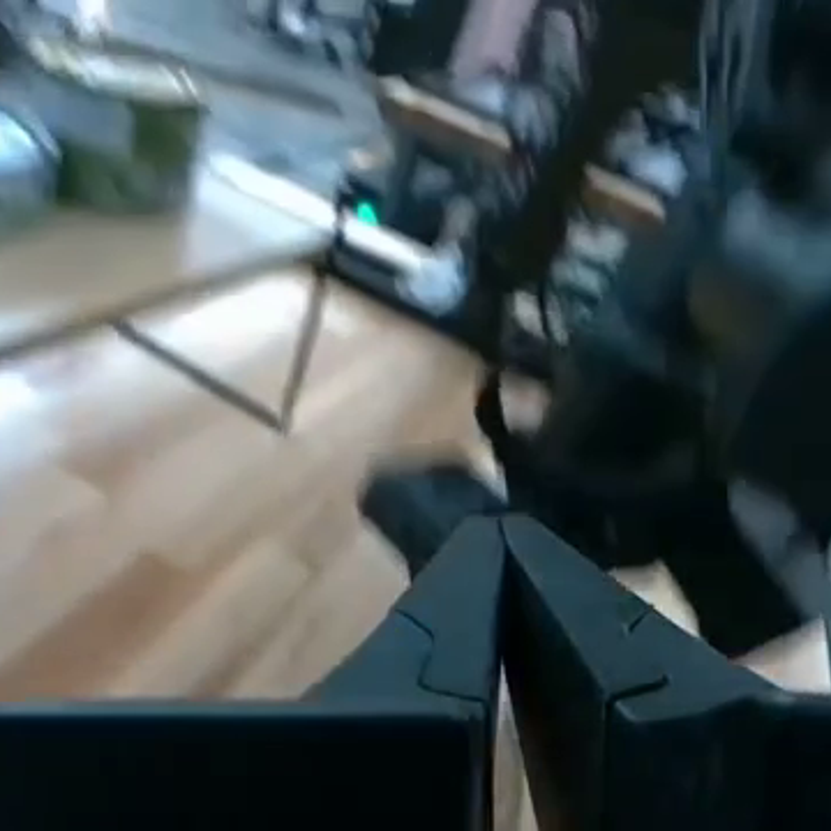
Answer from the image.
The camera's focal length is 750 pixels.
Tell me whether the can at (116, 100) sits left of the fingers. yes
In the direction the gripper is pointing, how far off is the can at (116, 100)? 27.7 centimetres
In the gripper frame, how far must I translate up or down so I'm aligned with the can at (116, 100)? up 7.8 centimetres
